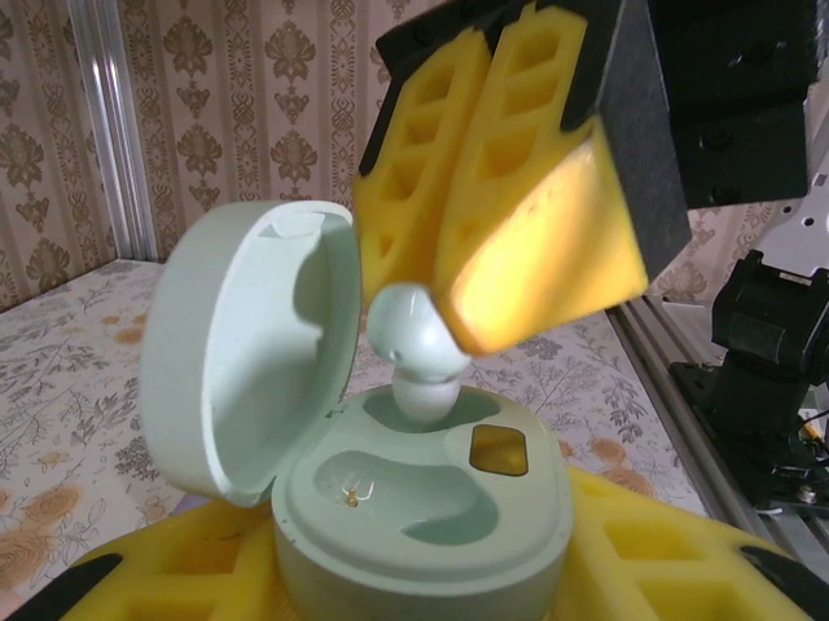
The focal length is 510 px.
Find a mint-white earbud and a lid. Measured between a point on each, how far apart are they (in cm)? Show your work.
Mint-white earbud: at (409, 335), depth ≈ 7.9 cm
Lid: at (249, 349), depth ≈ 7.1 cm
Offset in the image plane ≈ 2.3 cm
Depth offset = 7.9 - 7.1 = 0.8 cm
Total distance = sqrt(offset in the image plane^2 + depth offset^2) = sqrt(2.3^2 + 0.8^2) = 2.4 cm
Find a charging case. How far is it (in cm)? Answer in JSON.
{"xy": [442, 520], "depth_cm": 6.5}
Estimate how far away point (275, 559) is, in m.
0.062
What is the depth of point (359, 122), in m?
0.679
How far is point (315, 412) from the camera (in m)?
0.087
